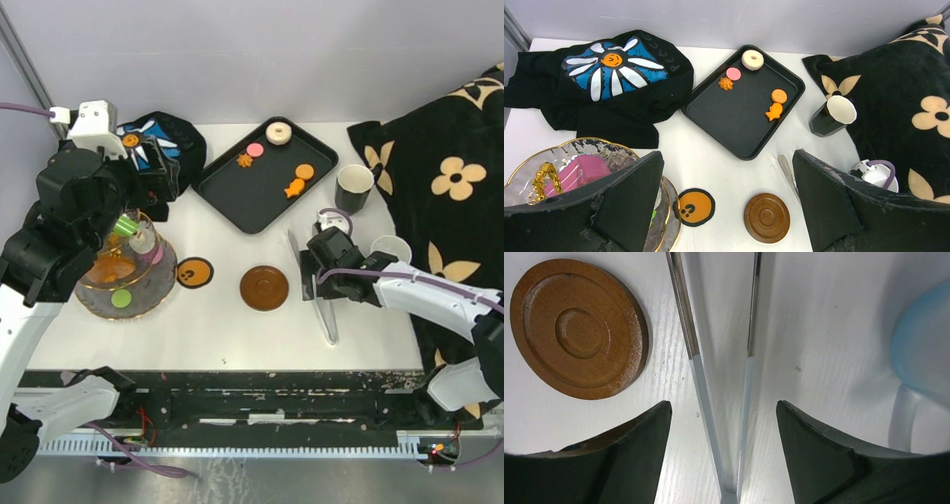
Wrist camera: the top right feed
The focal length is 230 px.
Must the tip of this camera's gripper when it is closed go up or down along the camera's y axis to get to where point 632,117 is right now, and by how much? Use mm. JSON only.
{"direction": "up", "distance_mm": 40}

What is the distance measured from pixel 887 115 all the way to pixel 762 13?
432 millimetres

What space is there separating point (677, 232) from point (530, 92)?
1.530 feet

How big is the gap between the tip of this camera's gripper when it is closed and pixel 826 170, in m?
0.064

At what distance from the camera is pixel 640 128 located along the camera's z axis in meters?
0.530

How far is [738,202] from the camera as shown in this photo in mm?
528

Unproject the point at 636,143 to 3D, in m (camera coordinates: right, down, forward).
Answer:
(-0.219, 0.038, 0.529)

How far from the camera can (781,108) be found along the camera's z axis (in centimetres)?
65.7

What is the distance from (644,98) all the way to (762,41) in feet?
1.350

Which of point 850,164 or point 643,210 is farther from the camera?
point 850,164

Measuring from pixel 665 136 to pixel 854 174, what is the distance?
0.419m

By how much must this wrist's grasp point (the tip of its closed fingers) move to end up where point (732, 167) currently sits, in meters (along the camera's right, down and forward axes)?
(0.008, 0.083, 0.413)

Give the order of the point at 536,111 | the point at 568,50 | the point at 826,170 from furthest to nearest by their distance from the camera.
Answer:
the point at 568,50 > the point at 536,111 > the point at 826,170

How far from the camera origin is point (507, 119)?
0.510 metres

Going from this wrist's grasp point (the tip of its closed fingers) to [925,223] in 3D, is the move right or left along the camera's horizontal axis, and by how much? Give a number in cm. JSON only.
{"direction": "right", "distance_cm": 4.5}

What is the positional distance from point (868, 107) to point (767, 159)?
320 millimetres

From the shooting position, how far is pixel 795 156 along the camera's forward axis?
143mm

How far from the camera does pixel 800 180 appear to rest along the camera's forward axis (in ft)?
0.434

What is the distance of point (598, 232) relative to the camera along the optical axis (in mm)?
75

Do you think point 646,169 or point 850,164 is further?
point 850,164

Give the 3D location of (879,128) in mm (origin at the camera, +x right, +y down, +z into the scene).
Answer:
(399, 3, 603)

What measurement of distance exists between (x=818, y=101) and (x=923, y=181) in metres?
0.331

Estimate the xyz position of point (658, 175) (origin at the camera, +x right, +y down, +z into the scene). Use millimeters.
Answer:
(-44, 30, 139)

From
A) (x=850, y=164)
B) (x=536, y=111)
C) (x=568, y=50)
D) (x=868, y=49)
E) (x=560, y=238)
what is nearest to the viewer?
(x=560, y=238)

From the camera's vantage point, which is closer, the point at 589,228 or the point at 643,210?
the point at 589,228

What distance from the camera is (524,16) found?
540mm

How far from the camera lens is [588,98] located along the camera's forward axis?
1.659 feet
